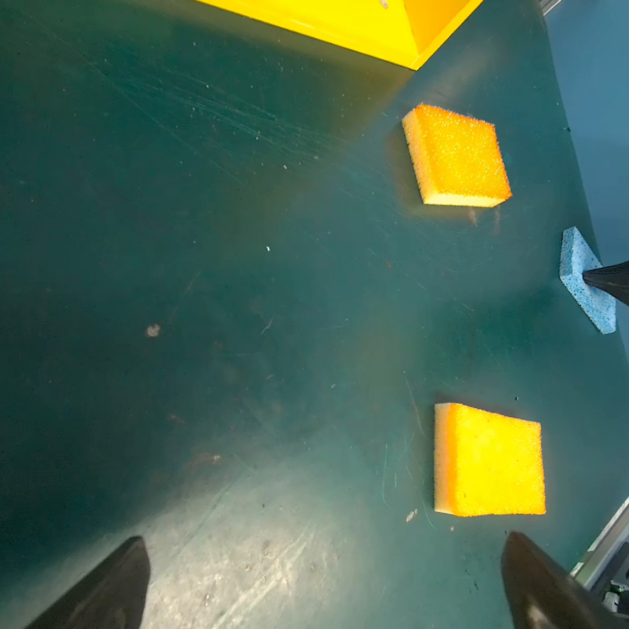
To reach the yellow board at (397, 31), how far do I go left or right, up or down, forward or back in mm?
Right by 64 millimetres, up by 173 millimetres, forward by 303 millimetres.
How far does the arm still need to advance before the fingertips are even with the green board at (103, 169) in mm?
117 millimetres.
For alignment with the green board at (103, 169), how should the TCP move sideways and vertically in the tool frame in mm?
Left by 99 millimetres, up by 83 millimetres.
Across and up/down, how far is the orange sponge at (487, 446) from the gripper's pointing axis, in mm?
Right by 122 millimetres, down by 90 millimetres.
